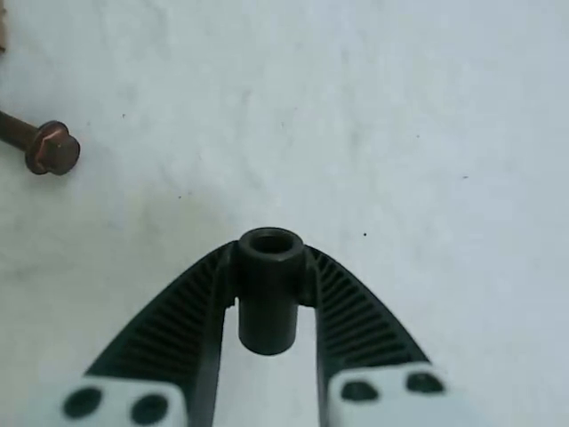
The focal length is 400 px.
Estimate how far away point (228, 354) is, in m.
0.162
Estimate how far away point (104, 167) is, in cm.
16.4
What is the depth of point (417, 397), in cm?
7.8
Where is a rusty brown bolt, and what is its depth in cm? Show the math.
Location: (52, 151)
Edges: (33, 172), (41, 126)
Span in the image = √((41 - 33)² + (172 - 126)²) = 47 px
Physical span ≈ 1.8 cm
Distance from the camera = focal length × physical span / span in the image = 400 × 1.8 / 47 = 15.3 cm
